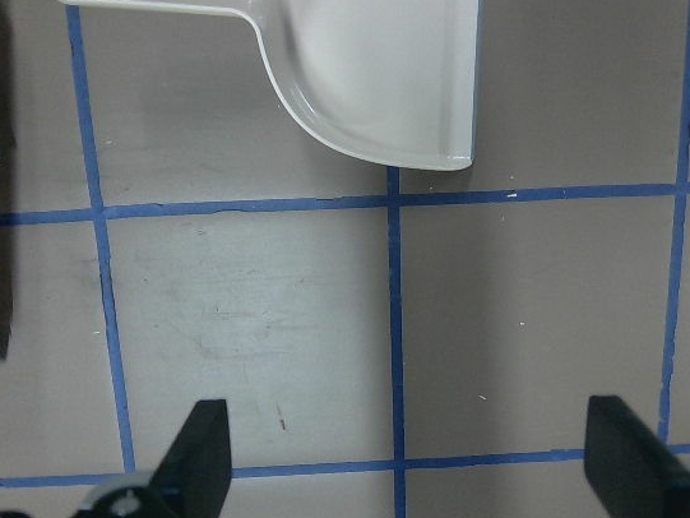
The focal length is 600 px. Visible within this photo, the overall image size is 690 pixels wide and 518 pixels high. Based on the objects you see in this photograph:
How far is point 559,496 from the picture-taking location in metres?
0.54

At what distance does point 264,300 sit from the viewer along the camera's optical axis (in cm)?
50.2

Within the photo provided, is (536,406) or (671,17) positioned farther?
(536,406)

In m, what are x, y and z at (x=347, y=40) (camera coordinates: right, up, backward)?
(0.002, 0.168, -0.458)

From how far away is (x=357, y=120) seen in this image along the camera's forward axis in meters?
0.47

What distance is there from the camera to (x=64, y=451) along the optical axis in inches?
20.86

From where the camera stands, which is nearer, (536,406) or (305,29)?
(305,29)

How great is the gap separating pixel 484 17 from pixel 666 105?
164mm

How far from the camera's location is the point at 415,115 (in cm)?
46.8

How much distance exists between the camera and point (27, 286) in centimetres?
50.0

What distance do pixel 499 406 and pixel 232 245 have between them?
10.62 inches

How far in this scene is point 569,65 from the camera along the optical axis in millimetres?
465

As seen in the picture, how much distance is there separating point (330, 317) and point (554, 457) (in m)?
0.24

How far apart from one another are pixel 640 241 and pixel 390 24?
0.27 metres

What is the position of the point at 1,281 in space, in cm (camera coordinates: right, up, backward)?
(-28.2, -1.8, -49.9)

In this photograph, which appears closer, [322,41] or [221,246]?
[322,41]

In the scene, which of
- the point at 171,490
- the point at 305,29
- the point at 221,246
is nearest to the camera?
the point at 171,490

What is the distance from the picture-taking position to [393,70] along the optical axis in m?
0.46

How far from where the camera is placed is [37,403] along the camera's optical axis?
521 millimetres

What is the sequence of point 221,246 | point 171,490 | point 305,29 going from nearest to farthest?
point 171,490, point 305,29, point 221,246

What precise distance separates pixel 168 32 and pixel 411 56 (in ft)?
0.61

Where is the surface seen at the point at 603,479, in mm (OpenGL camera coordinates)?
(59, -50, -133)

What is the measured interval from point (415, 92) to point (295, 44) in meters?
0.10
